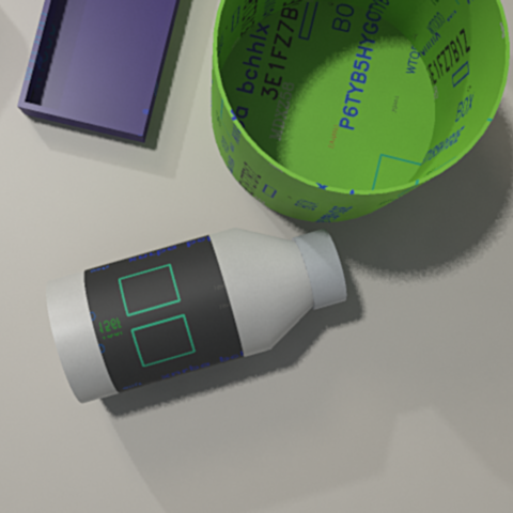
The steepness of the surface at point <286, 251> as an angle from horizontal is 46°.
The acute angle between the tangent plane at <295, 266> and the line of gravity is 59°.
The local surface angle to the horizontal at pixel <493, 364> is 0°.
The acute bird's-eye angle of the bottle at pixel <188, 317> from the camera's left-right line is 16°.
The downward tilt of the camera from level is 84°.
